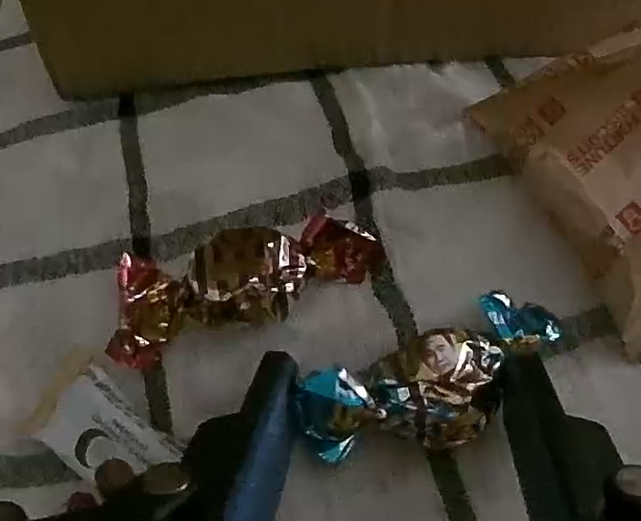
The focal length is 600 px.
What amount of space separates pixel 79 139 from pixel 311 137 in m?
0.07

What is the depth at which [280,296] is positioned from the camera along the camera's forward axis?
12.7 cm

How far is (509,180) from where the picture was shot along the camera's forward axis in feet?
0.51

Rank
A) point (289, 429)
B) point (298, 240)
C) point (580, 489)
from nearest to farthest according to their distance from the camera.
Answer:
1. point (580, 489)
2. point (289, 429)
3. point (298, 240)

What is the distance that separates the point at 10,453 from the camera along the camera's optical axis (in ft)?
0.40

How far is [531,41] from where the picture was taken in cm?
17.0

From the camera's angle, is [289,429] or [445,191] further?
[445,191]

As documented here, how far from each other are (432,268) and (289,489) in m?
0.06

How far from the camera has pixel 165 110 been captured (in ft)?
0.56

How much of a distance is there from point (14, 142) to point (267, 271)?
103 mm

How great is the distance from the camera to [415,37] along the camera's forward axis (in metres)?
0.17

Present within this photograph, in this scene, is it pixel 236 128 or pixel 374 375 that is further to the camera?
pixel 236 128

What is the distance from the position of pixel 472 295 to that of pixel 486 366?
25 millimetres

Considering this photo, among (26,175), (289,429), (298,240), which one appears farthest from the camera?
(26,175)

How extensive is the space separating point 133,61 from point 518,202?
11.6cm

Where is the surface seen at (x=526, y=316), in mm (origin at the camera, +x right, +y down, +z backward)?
(47, 13, -130)

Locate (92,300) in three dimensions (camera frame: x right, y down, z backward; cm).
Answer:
(-5.7, 1.0, -14.1)

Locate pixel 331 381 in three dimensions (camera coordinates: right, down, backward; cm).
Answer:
(0.2, 2.4, -11.7)

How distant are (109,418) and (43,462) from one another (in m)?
0.02

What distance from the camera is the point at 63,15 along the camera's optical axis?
141 millimetres

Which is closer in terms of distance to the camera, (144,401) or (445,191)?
(144,401)

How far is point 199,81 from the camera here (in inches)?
6.93

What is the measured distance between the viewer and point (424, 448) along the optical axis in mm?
120
